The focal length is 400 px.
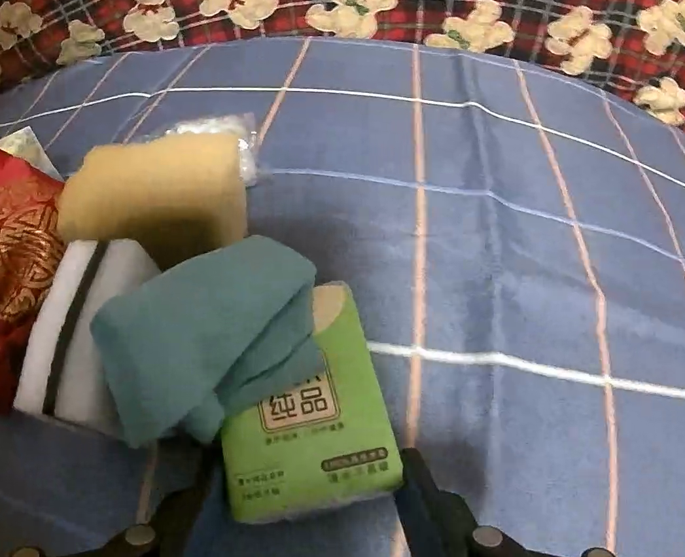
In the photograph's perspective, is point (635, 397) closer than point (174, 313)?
No

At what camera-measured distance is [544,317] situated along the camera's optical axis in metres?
0.16

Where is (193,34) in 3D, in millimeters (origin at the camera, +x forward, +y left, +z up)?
(321, 134, 246)

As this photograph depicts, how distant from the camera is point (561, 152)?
0.23m

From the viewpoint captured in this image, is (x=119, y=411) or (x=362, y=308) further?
(x=362, y=308)

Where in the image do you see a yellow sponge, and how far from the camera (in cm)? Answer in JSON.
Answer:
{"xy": [156, 192], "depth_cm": 11.8}

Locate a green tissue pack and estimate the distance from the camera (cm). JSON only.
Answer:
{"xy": [307, 427], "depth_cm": 10.1}

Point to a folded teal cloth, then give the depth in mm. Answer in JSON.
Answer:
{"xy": [209, 336], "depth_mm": 97}

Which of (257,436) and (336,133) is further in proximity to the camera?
(336,133)

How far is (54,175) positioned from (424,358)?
226mm

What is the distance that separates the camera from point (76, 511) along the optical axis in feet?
0.34

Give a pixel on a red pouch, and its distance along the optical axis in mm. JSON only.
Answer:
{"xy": [6, 251], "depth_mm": 119}

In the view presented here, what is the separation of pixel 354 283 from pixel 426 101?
160 mm

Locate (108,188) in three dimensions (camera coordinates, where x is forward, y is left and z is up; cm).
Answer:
(11.8, 7.8, 3.4)

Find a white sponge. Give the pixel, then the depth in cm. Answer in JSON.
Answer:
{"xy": [78, 329], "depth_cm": 9.2}

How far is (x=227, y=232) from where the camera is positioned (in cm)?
12.6

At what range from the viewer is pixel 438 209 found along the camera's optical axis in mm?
189

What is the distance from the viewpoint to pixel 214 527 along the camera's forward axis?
8.0 centimetres

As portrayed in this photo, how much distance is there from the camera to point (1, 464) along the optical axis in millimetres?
110

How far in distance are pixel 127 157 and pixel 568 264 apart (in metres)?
0.20

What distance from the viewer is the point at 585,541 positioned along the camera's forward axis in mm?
104

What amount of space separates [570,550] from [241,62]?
0.37 metres
